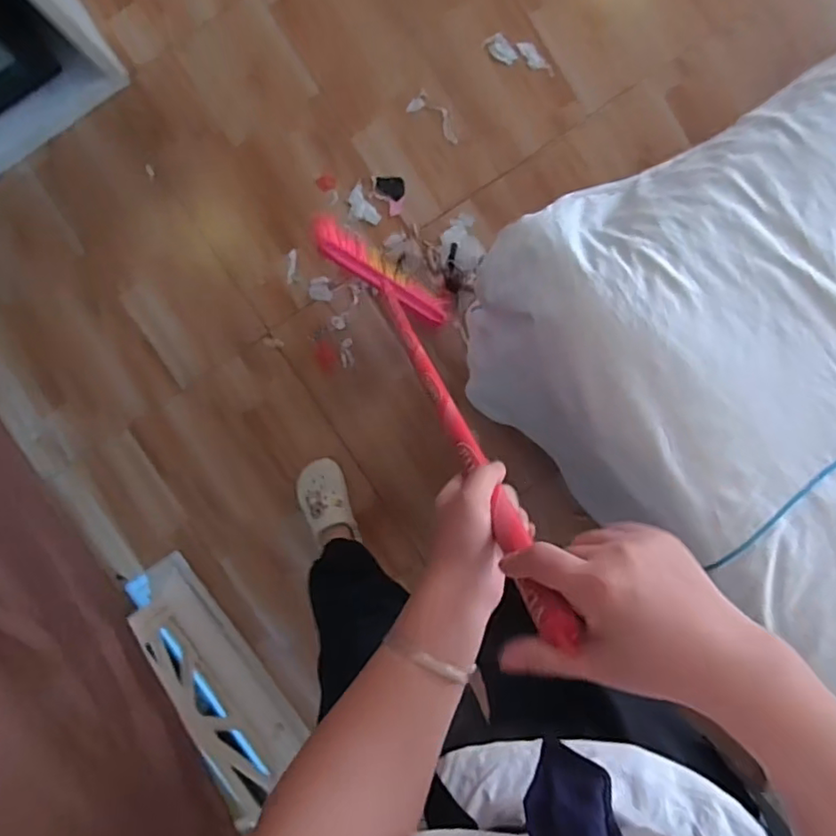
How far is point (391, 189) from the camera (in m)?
1.23
